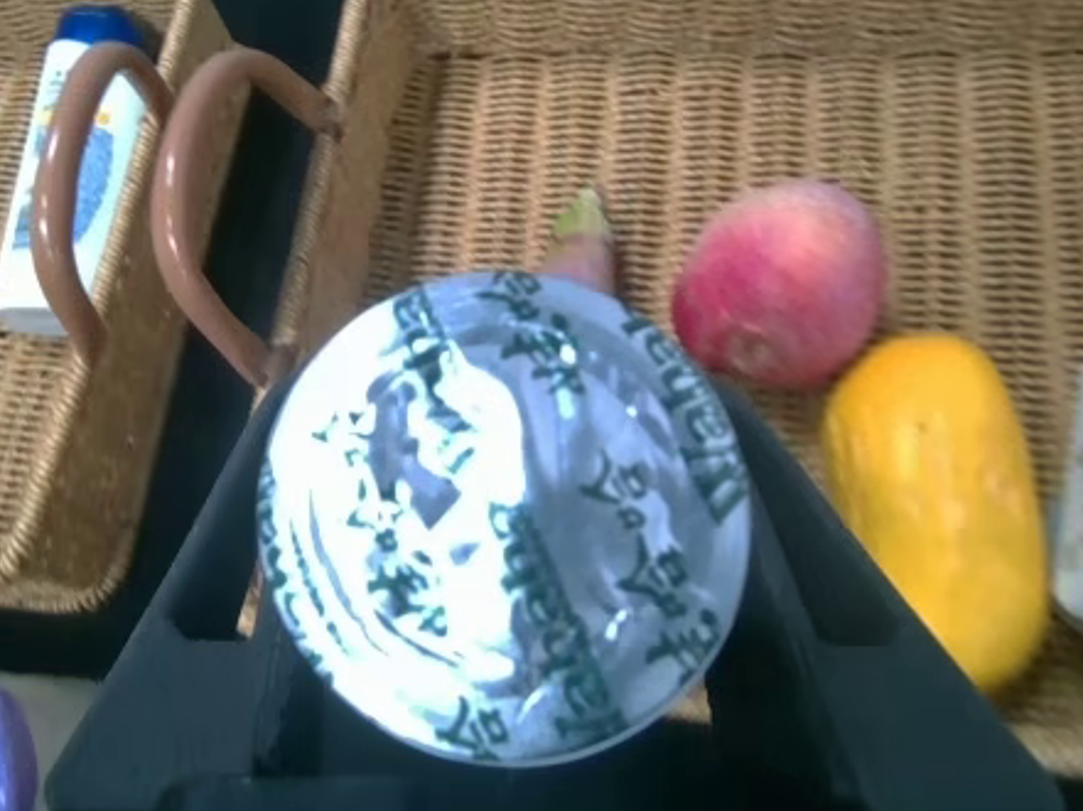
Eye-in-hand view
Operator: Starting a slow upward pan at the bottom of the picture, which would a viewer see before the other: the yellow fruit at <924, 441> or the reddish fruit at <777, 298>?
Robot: The yellow fruit.
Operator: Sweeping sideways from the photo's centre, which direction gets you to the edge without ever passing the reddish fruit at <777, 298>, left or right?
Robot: Left.
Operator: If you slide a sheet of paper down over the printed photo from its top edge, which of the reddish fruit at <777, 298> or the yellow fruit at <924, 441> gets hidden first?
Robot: The reddish fruit.
